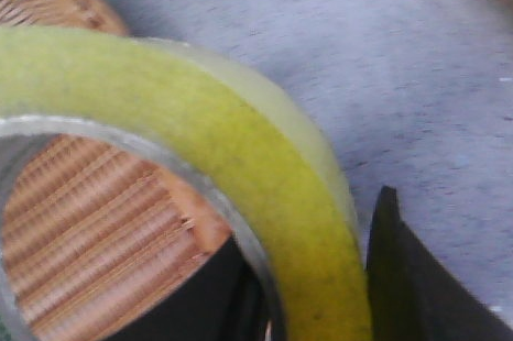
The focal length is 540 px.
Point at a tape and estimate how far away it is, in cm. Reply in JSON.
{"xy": [189, 110], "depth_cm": 8.7}
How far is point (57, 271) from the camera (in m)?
0.32
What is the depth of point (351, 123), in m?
0.32
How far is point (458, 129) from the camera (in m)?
0.31
